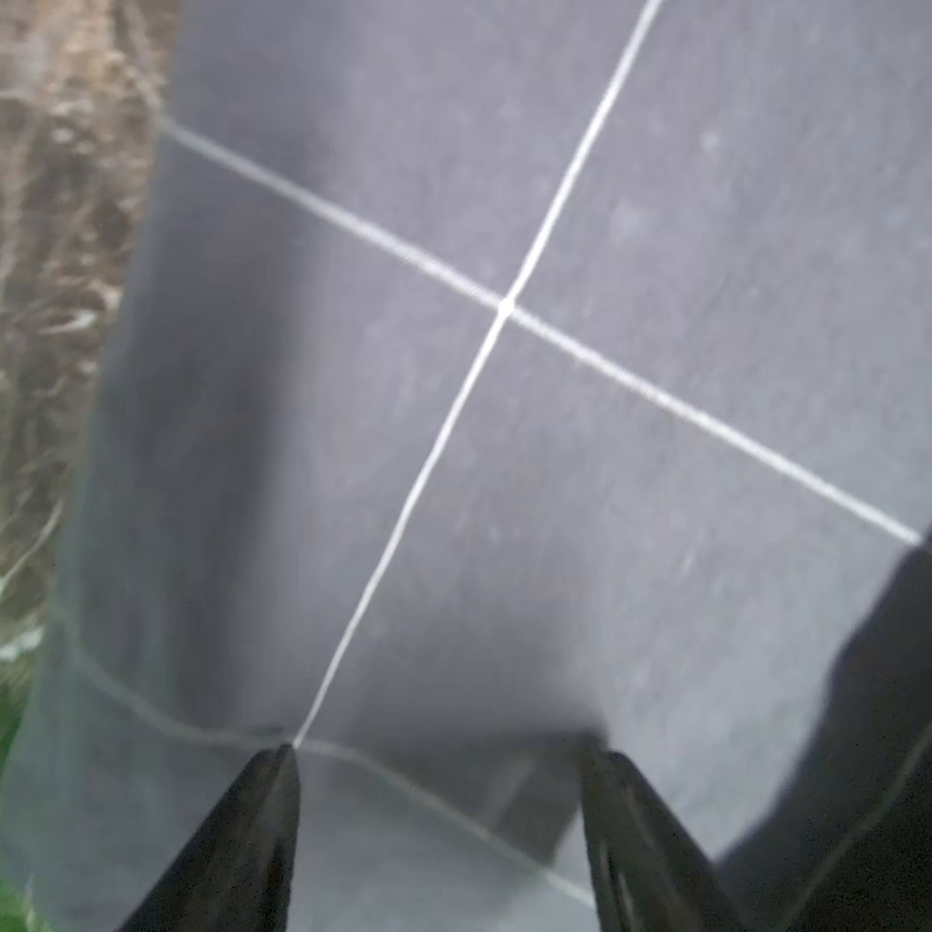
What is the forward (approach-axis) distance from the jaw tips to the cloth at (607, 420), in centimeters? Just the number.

1.6

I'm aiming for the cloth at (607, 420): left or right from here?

right

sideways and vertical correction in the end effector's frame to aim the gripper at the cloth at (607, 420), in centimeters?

2.4 right and 5.7 up

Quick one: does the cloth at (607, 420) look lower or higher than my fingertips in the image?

higher

